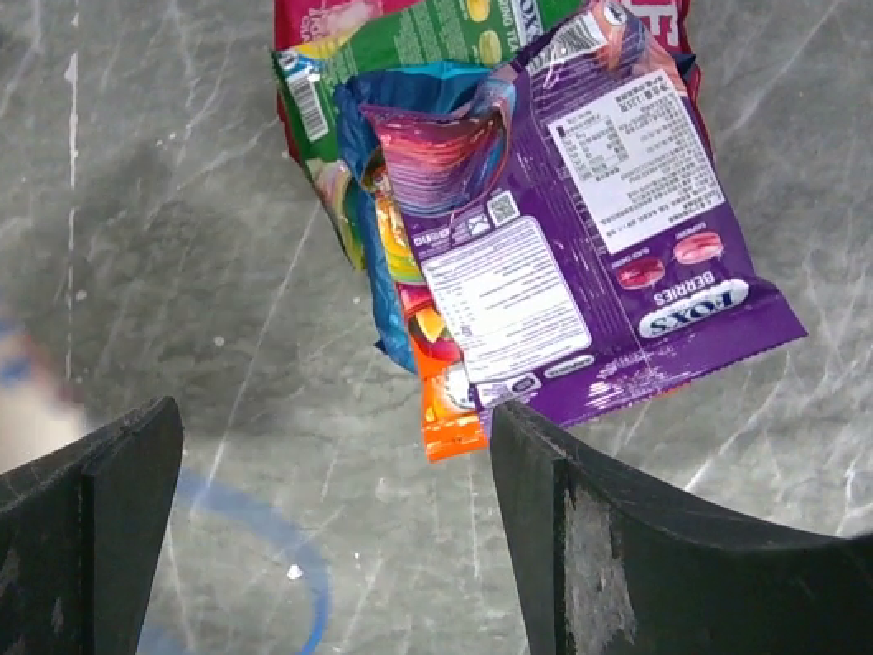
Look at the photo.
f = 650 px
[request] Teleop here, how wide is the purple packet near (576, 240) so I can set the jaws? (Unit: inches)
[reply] Something like 4.8 inches.
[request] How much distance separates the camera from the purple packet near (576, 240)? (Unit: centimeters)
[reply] The purple packet near (576, 240) sits about 26.9 centimeters away.
